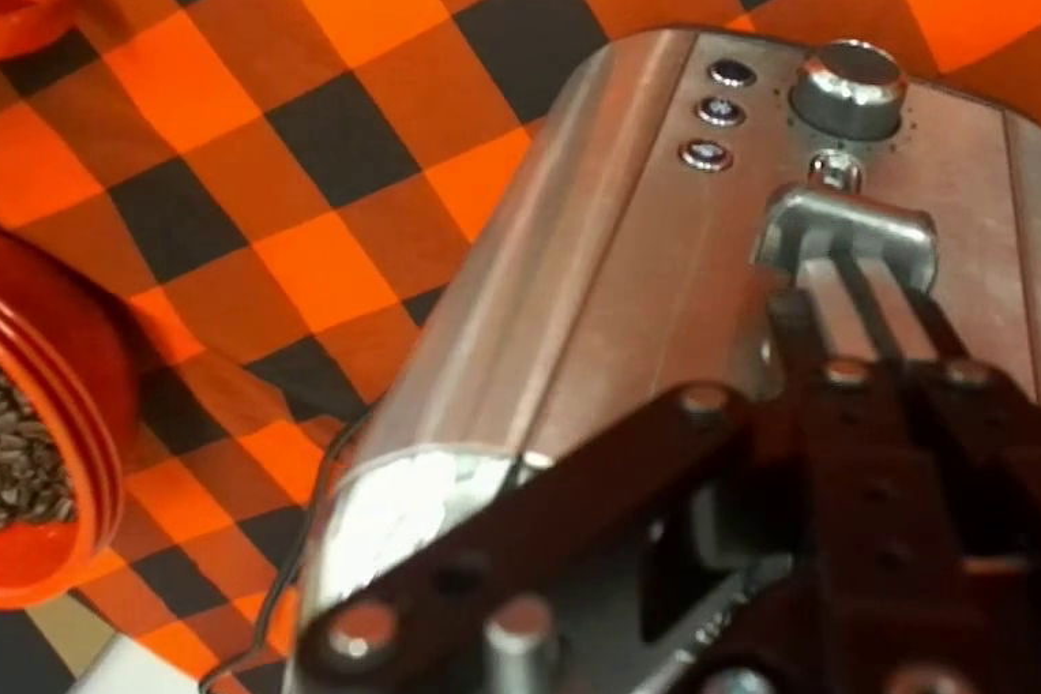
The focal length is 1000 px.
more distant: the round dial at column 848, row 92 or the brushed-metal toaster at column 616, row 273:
round dial
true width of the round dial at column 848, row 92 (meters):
0.025
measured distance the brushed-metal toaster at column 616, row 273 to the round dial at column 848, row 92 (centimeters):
7.4
